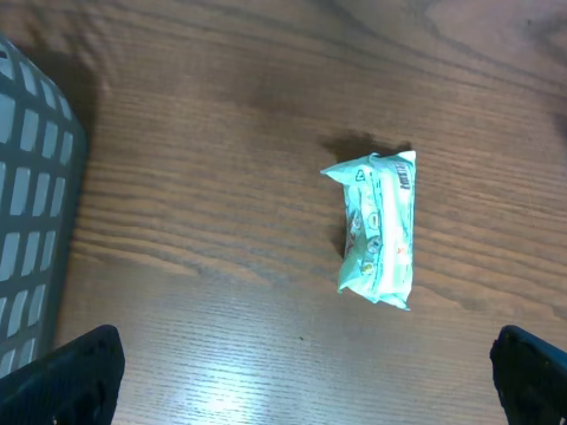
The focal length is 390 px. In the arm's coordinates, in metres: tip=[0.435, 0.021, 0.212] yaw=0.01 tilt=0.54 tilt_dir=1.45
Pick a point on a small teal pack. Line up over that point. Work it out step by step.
Small teal pack: pixel (376, 177)
Where the gripper would land: (281, 276)
Offset right in the image ≈ 0.067 m
Offset up in the image ≈ 0.075 m
Image right, in the arm's axes = (cos(yaw), sin(yaw)) = (cos(0.01), sin(0.01)) = (1.000, 0.010)
Image up, in the arm's axes = (-sin(yaw), cos(yaw)) = (-0.010, 1.000)
Move = offset right · image right + offset up · image up = 0.067 · (1.000, 0.010) + 0.075 · (-0.010, 1.000) = (0.066, 0.076) m
New position = tip + move = (0.435, 0.021) + (0.066, 0.076) = (0.501, 0.097) m
Distance to move = √(0.066² + 0.076²) = 0.101 m
Lined up before moving (within 0.02 m)? 0.101 ≥ 0.02, so no
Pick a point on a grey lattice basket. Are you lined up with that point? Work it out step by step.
Grey lattice basket: pixel (2, 133)
Where the gripper would land: (281, 276)
Offset right in the image ≈ -0.146 m
Offset up in the image ≈ 0.080 m
Image right, in the arm's axes = (cos(yaw), sin(yaw)) = (cos(0.01), sin(0.01)) = (1.000, 0.010)
Image up, in the arm's axes = (-sin(yaw), cos(yaw)) = (-0.010, 1.000)
Move = offset right · image right + offset up · image up = -0.146 · (1.000, 0.010) + 0.080 · (-0.010, 1.000) = (-0.147, 0.079) m
New position = tip + move = (0.435, 0.021) + (-0.147, 0.079) = (0.288, 0.100) m
Distance to move = √((-0.147)² + 0.079²) = 0.167 m
Lined up (within 0.02 m)? 0.167 ≥ 0.02, so no
